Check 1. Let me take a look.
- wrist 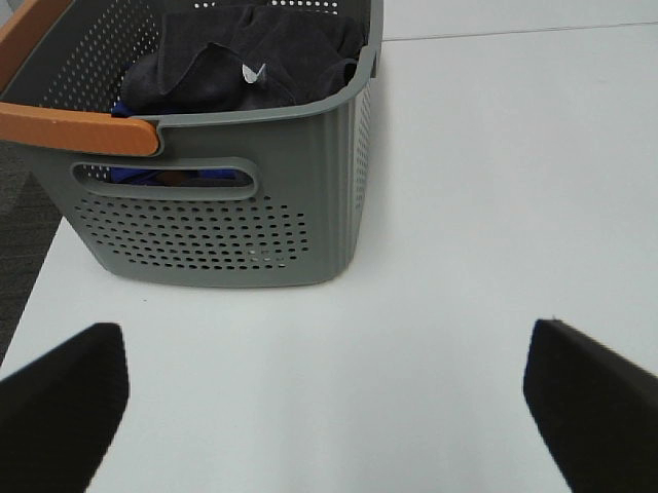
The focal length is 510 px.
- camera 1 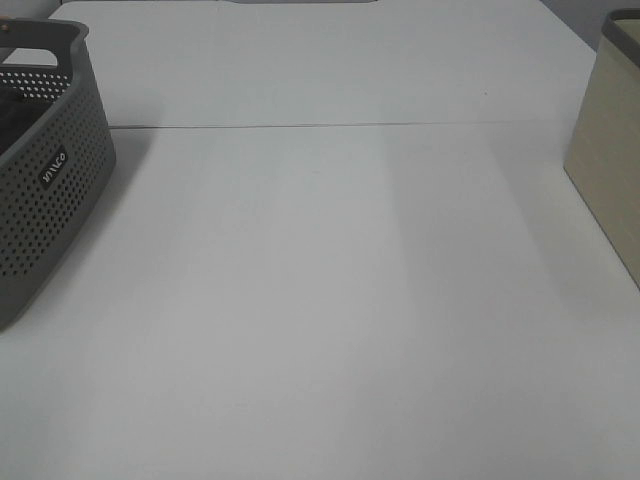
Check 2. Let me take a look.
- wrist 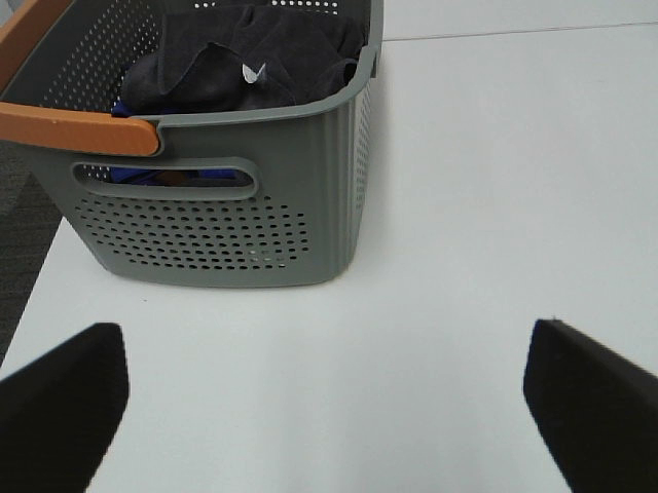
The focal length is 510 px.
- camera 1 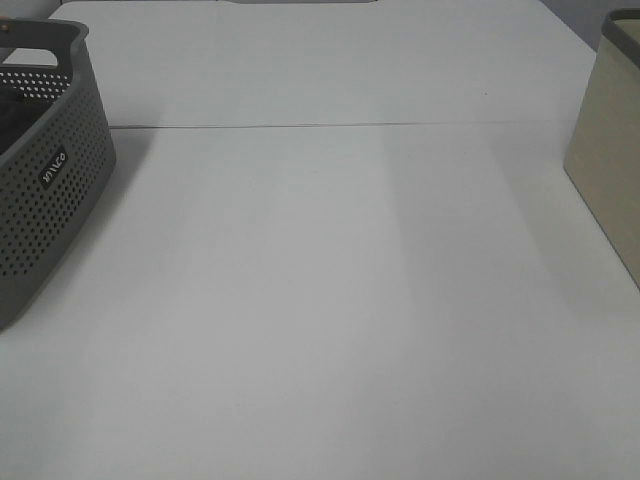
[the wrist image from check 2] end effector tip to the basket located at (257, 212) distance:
239 millimetres
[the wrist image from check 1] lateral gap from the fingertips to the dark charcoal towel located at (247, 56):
left 70 millimetres
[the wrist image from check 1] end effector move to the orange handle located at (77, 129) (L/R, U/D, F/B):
left 141 millimetres, up 19 millimetres, forward 195 millimetres
